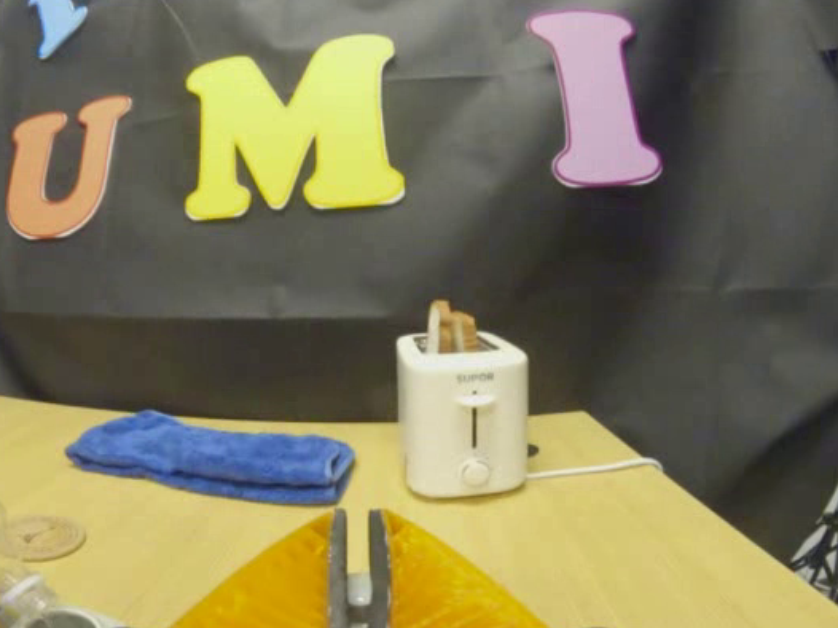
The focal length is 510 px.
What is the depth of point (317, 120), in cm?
75.9
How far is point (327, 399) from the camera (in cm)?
75.0
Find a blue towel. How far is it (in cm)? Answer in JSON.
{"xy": [258, 467], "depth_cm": 51.0}
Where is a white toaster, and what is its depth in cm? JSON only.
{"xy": [458, 388], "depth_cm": 46.9}
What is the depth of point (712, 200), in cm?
59.8
